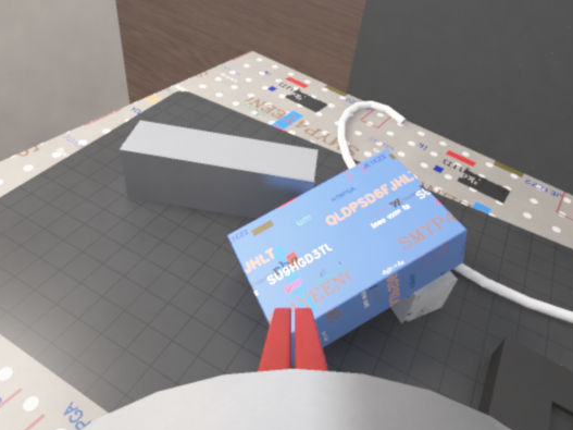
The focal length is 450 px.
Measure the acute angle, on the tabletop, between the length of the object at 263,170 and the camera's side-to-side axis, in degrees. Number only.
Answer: 8
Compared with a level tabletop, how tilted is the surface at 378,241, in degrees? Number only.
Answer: 22
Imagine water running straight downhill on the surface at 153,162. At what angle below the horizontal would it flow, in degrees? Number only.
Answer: 90
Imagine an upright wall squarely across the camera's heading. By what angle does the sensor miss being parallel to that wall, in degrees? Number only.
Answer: 45
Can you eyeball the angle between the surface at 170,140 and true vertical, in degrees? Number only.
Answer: 90
